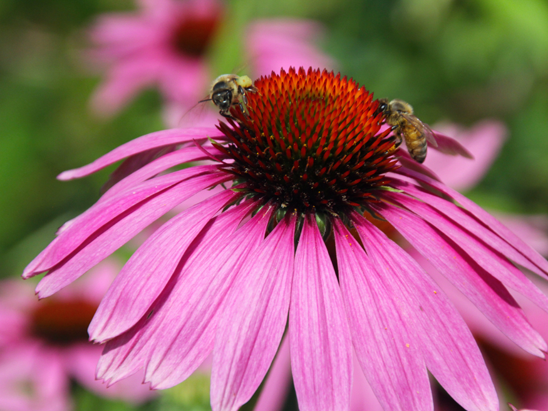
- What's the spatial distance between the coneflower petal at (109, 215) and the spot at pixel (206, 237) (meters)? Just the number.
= 0.017
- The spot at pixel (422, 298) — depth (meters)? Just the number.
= 0.132
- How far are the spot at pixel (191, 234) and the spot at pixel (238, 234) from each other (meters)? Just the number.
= 0.009
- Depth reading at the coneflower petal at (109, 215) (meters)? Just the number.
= 0.137
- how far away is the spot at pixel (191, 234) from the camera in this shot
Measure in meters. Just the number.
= 0.136
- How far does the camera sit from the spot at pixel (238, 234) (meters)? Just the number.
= 0.140
